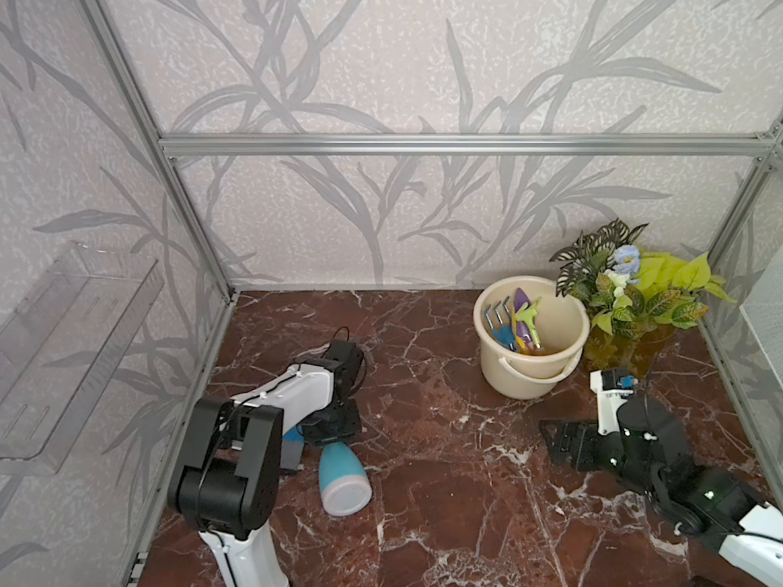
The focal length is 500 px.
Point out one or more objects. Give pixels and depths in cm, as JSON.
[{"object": "purple trowel pink handle", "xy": [520, 299], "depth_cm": 101.4}, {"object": "cream plastic bucket", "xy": [532, 331], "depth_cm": 101.2}, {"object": "blue fork yellow handle", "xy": [502, 333], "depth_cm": 100.7}, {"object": "potted green plant", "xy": [630, 294], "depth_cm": 91.6}]
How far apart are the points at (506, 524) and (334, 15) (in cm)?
90.6
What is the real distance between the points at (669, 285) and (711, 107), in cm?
33.9
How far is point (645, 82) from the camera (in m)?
0.902
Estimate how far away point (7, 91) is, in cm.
65.5
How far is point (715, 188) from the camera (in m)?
1.069
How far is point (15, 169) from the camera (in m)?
0.668
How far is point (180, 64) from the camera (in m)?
0.864
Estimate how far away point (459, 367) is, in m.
1.075
